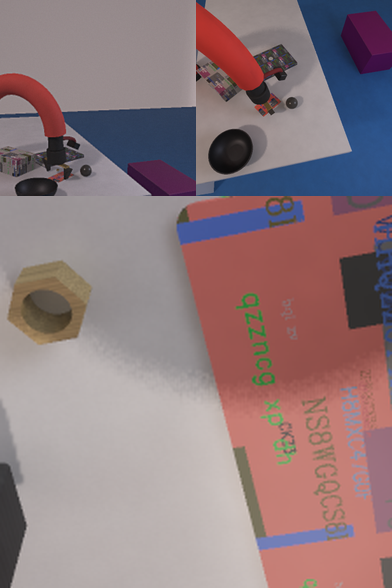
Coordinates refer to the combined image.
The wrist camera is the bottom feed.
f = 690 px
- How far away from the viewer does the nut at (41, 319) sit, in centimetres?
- 9.5 cm
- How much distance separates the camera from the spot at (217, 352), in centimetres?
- 10.0 cm
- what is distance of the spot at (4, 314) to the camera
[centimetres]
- 9.8 cm
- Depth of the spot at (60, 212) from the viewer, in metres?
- 0.088 m
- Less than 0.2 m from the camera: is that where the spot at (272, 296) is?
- yep
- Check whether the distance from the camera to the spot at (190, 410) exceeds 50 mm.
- yep
